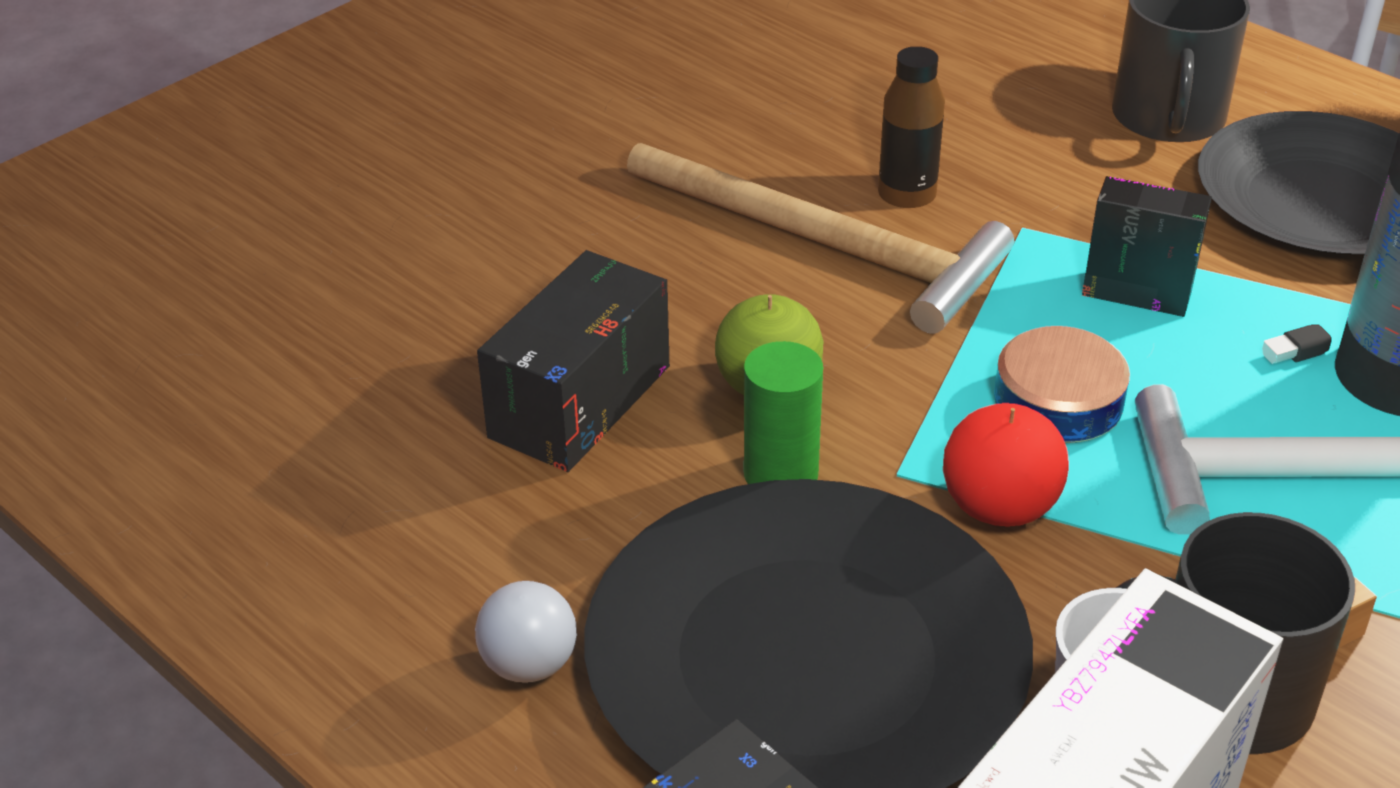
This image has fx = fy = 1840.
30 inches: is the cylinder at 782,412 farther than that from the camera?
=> Yes.
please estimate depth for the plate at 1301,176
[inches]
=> 55.5 inches.
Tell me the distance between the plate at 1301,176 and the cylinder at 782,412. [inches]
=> 21.3 inches.
